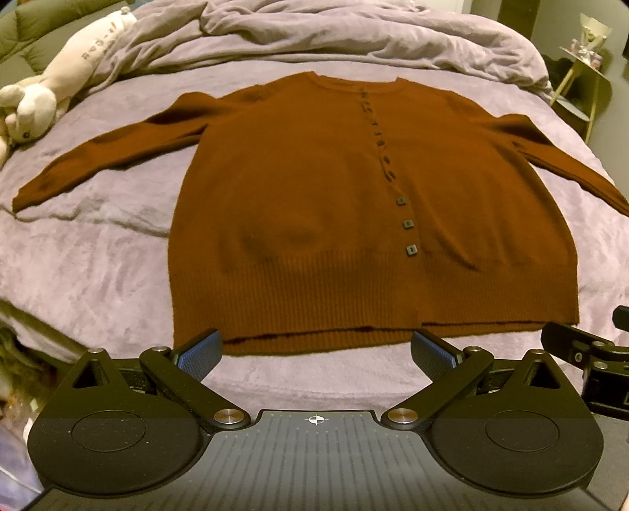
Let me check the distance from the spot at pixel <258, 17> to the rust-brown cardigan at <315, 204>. ~68.1 centimetres
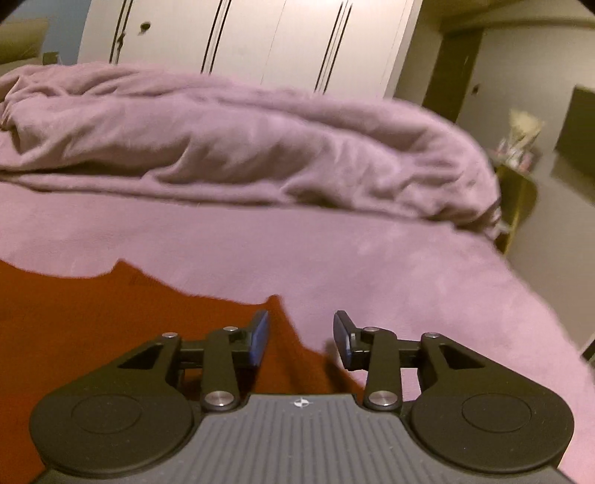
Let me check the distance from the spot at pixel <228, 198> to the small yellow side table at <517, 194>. ~207.5 centimetres
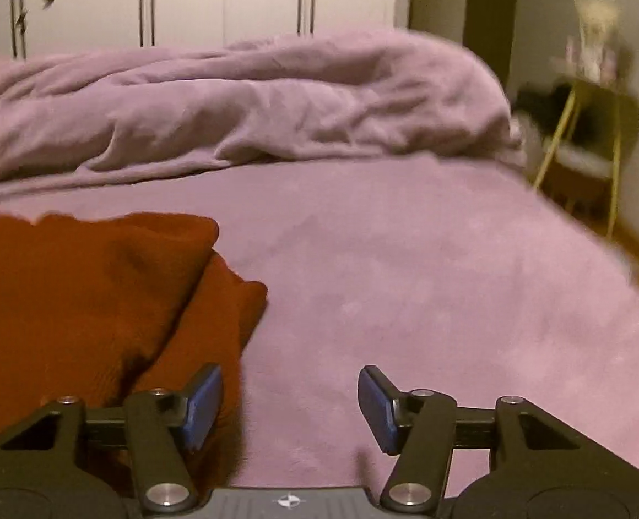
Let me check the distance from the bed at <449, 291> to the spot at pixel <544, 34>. ~277.8 centimetres
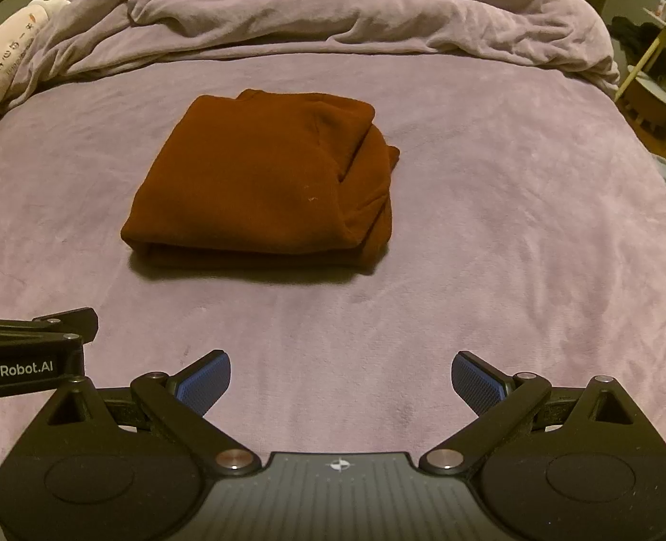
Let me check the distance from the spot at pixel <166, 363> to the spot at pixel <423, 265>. ~22.5 centimetres
